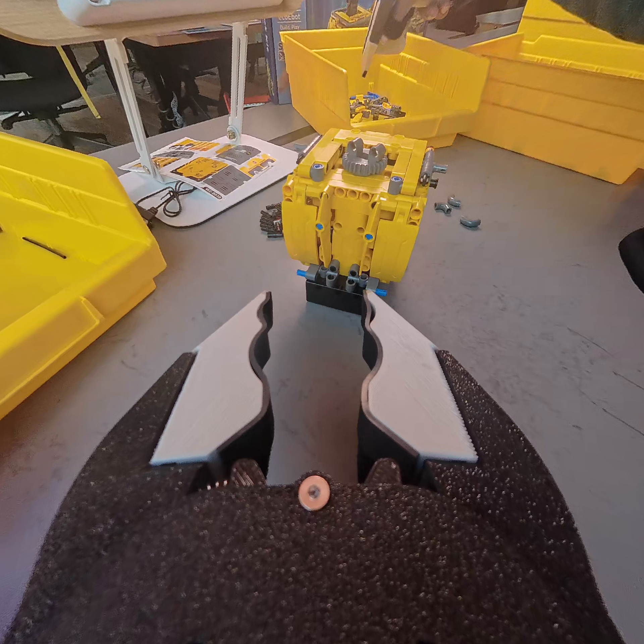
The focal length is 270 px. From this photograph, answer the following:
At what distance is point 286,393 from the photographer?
189mm

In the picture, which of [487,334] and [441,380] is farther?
[487,334]

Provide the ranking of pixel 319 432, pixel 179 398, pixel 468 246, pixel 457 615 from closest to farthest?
pixel 457 615 → pixel 179 398 → pixel 319 432 → pixel 468 246

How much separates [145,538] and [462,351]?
0.22m

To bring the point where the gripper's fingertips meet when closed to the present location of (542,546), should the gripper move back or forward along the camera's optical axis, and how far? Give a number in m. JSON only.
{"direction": "back", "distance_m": 0.104}

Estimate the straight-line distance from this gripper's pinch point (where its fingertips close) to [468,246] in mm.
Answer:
215

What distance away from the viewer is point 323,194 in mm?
164

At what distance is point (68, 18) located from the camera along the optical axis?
18.3 cm

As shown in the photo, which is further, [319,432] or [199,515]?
[319,432]

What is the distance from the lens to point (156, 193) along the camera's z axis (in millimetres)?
327

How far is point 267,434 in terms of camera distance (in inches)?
2.82

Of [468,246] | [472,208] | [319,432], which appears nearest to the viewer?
[319,432]

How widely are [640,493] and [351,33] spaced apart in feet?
2.35

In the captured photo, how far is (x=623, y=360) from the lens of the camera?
0.21 m

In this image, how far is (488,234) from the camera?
29.8cm

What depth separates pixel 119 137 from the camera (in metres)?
2.01

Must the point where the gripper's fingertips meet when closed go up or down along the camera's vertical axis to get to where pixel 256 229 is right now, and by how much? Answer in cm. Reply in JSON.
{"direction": "up", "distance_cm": 8.8}

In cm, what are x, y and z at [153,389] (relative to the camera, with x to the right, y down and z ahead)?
(-5.0, 2.0, 8.0)

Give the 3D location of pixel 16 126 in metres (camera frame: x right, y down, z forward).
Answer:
(-2.291, -1.468, 2.027)

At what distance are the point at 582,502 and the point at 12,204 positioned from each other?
48.5 cm

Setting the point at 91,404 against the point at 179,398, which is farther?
the point at 91,404

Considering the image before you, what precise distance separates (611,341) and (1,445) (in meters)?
0.43

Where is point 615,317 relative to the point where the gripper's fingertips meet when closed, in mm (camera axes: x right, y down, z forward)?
(250, 11, 78)

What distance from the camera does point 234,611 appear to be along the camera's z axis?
1.53 inches

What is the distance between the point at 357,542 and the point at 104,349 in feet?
0.77

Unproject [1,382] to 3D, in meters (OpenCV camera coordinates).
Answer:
(-0.175, 0.033, 0.147)

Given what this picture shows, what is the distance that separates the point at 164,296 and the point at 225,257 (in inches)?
2.69
